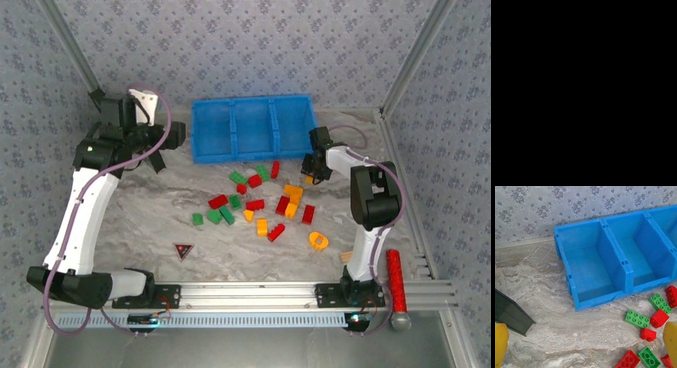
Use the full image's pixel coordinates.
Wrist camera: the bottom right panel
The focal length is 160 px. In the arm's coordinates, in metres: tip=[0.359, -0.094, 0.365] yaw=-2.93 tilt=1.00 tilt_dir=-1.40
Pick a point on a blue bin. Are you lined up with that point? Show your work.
Blue bin: pixel (592, 301)
Where the gripper would land if lowered vertically: (577, 359)
Offset right in the picture ~ 0.038 m
Offset up in the picture ~ 0.133 m
Picture right, in the arm's axes = (cos(yaw), sin(yaw)) = (cos(-2.93), sin(-2.93)) = (-0.978, -0.210)
Picture up, in the arm's axes = (-sin(yaw), cos(yaw)) = (0.210, -0.978)
Move = offset right * picture right + offset up * picture up = 0.038 * (-0.978, -0.210) + 0.133 * (0.210, -0.978) = (-0.009, -0.138) m
Goal = tip + move = (0.359, -0.094) + (-0.009, -0.138) = (0.350, -0.232) m
Distance to move = sqrt((-0.009)**2 + (-0.138)**2) = 0.138 m
Lined up (within 0.02 m)? 0.138 >= 0.02, so no
